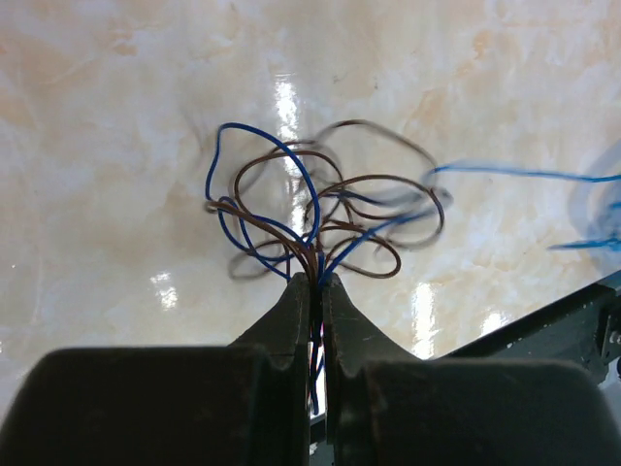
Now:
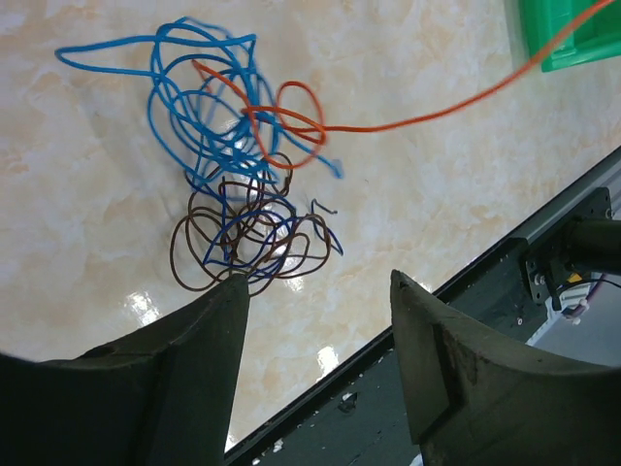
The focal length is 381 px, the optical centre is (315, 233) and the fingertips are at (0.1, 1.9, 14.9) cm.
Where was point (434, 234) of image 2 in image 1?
[533, 260]
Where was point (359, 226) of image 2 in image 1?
[466, 231]
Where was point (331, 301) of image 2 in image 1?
[411, 307]
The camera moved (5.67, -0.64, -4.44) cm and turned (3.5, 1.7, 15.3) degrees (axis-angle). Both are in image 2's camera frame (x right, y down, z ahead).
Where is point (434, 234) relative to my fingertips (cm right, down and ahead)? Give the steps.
In image 1: (533, 260)
Lens distortion: small
With the camera's turn undone = (533, 260) rotated by (-3.5, -1.7, -15.3) degrees = (521, 226)
Shift in x = 521 - 434 = 87 px
Pixels from centre = 521 - 315 = 206 px
Depth = (focal length * move right - pixels from centre * move ahead) / shift = (381 * 5.67 - 206 * (-4.44)) / 87 = (2160.27 - (-914.64)) / 87 = 3074.91 / 87 = 35.3 cm
Right of the camera = (x - centre x) * depth / focal length = (434 - 315) * 35.3 / 381 = 11.0 cm
Down from the camera = (y - centre y) * depth / focal length = (234 - 233) * 35.3 / 381 = 0.1 cm
From the fingertips = (right, down, depth) - fingertips = (11.0, 0.1, 35.3) - (0.1, 1.9, 14.9) = (10.9, -1.8, 20.4) cm
Would the fingertips close on that exact spot? no
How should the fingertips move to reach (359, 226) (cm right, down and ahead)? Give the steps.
In image 1: (466, 231)
Lens distortion: small
With the camera's turn undone = (466, 231) rotated by (-3.5, -1.7, -15.3) degrees = (450, 216)
Shift in x = 450 - 359 = 91 px
Pixels from centre = 450 - 315 = 135 px
Depth = (focal length * move right - pixels from centre * move ahead) / shift = (381 * 5.67 - 135 * (-4.44)) / 91 = (2160.27 - (-599.4)) / 91 = 2759.67 / 91 = 30.3 cm
Right of the camera = (x - centre x) * depth / focal length = (359 - 315) * 30.3 / 381 = 3.5 cm
Down from the camera = (y - centre y) * depth / focal length = (226 - 233) * 30.3 / 381 = -0.6 cm
From the fingertips = (right, down, depth) - fingertips = (3.5, -0.6, 30.3) - (0.1, 1.9, 14.9) = (3.4, -2.5, 15.4) cm
Would the fingertips close on that exact spot? no
